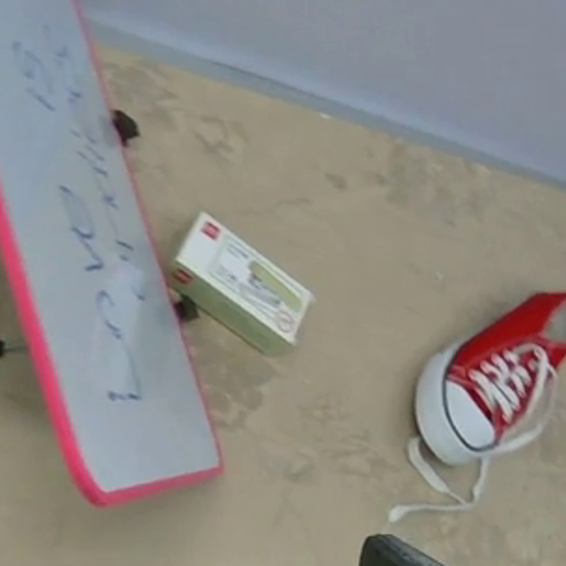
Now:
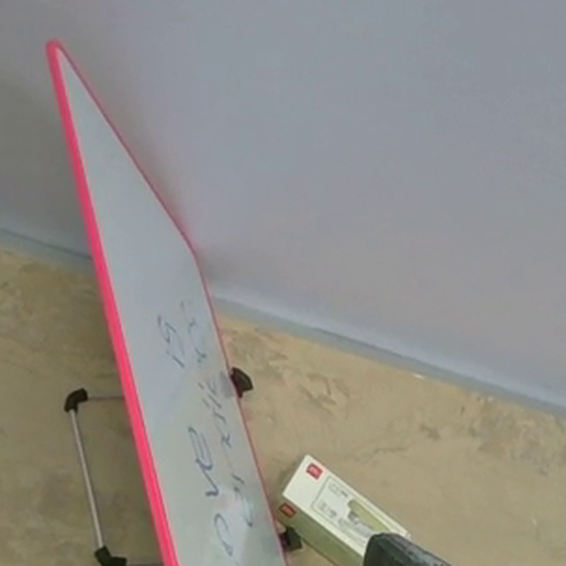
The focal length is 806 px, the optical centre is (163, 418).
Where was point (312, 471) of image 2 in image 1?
[209, 231]
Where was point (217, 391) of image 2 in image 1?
[97, 139]
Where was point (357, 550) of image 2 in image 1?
[259, 317]
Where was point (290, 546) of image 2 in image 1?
[187, 316]
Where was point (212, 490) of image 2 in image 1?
[93, 263]
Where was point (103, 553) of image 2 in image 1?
out of view
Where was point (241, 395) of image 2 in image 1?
[126, 143]
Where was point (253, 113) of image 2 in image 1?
out of view
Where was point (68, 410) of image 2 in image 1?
out of view
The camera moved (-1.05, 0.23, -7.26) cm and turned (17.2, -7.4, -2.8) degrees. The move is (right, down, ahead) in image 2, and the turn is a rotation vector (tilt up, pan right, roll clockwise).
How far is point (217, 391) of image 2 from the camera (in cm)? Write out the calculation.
Match in image 1: (97, 139)
Lens distortion: small
Without the rotation = (97, 139) rotated by (-17.2, 7.4, 2.8) degrees = (210, 392)
Shift in x = 210 - 217 = -7 px, too small to triangulate
Depth by eye ~ 64.0 cm
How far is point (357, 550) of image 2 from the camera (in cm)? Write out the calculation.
Match in image 1: (259, 317)
Lens distortion: small
Without the rotation = (259, 317) rotated by (-17.2, 7.4, 2.8) degrees = (368, 569)
Shift in y = 569 - 550 = 19 px
Pixels from centre = 569 - 418 = 151 px
Depth = (focal length * move down - pixels from centre * move ahead) / shift = (806 * 0.23 - 151 * (-7.26)) / 19 = (185.38 - (-1096.26)) / 19 = 1281.64 / 19 = 67.5 cm
